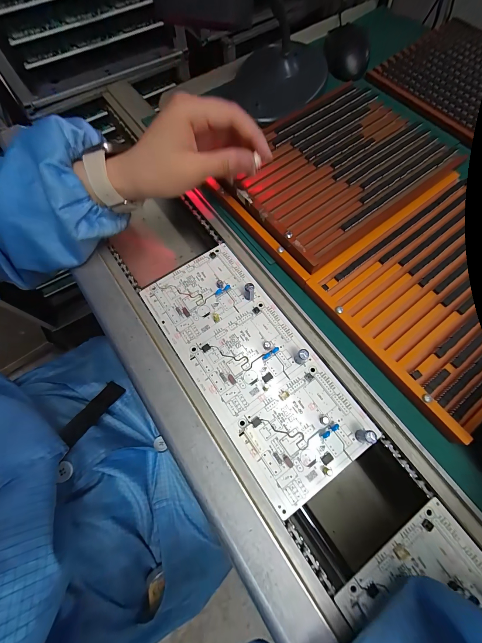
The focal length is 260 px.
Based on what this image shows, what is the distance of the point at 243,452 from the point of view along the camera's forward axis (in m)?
0.23

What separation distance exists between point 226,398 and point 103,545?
0.21 metres

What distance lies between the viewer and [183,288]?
0.29m

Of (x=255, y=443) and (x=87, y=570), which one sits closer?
(x=255, y=443)

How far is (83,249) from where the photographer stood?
27.4cm

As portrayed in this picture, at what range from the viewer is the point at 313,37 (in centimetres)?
43.0

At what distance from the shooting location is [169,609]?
0.33 m

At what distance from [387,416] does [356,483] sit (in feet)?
0.43

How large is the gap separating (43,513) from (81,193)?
24.9 cm

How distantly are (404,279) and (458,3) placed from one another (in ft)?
1.97

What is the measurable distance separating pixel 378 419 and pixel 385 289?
0.406 ft

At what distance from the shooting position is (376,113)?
32.5 cm

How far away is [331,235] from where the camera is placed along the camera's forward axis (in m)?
0.26

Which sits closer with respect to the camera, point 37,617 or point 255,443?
point 37,617

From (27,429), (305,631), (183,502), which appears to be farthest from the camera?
(183,502)

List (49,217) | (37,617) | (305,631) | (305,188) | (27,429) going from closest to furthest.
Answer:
(37,617), (305,631), (27,429), (49,217), (305,188)

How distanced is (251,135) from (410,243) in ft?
0.63

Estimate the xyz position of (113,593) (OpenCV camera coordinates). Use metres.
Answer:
(-0.137, 0.293, 0.280)

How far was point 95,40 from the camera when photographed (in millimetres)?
455

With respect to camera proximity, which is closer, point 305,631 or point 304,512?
point 305,631

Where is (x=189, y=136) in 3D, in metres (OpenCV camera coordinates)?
(-0.040, -0.146, 0.205)

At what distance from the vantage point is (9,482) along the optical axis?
0.18 meters

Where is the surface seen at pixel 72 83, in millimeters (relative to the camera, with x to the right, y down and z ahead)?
(-304, -428, 469)
